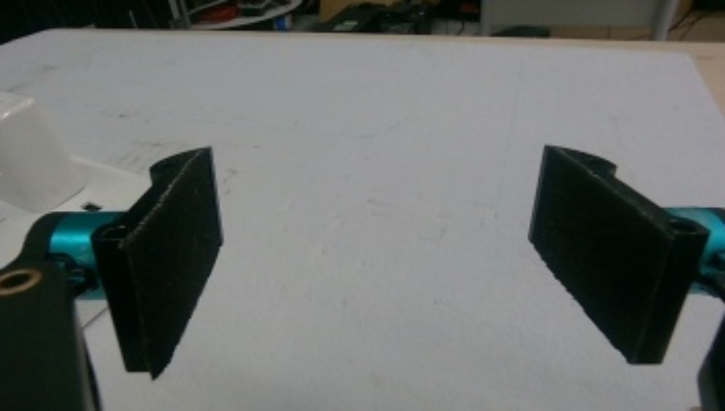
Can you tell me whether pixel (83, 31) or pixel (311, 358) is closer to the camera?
Pixel (311, 358).
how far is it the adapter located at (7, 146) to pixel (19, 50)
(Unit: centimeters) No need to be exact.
50 cm.
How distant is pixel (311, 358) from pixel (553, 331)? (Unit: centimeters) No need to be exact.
9 cm.
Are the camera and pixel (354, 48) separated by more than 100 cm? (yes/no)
No.
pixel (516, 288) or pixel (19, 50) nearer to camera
Pixel (516, 288).
